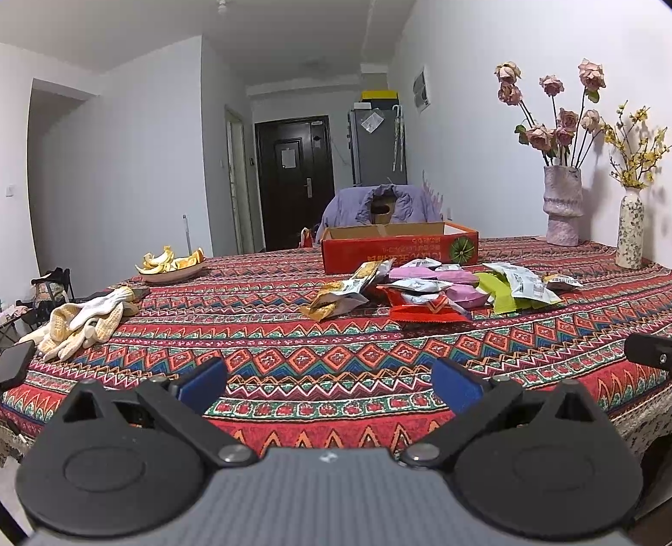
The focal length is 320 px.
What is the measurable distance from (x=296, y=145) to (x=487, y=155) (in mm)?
3827

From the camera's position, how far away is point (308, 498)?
4.5cm

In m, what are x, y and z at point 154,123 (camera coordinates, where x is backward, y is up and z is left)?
(-2.540, 1.486, 1.777)

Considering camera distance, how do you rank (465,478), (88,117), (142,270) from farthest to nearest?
(88,117) > (142,270) > (465,478)

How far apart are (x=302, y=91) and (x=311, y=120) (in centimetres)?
49.9

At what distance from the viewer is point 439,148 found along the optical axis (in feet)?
7.03

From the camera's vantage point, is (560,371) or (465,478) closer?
(465,478)

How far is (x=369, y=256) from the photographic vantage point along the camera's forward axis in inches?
24.56

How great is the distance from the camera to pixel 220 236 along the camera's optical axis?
124.91 inches

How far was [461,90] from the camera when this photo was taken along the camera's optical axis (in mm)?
1577

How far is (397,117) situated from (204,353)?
3292 mm

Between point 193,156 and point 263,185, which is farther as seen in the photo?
point 263,185

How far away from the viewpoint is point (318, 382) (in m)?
0.27

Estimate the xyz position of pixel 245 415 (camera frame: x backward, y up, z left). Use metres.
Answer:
(-0.225, -0.110, 0.070)

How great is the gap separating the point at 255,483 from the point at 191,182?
10.233ft

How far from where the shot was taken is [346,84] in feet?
13.80

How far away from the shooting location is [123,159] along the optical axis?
8.557ft

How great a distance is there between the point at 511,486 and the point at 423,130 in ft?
9.20

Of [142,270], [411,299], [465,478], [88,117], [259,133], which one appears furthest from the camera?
[259,133]

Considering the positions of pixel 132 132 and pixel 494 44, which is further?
pixel 132 132

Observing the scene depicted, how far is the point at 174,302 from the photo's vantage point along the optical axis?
0.53 meters

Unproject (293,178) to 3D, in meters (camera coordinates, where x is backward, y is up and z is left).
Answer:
(-4.863, 1.481, 0.663)

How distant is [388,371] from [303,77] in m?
4.84
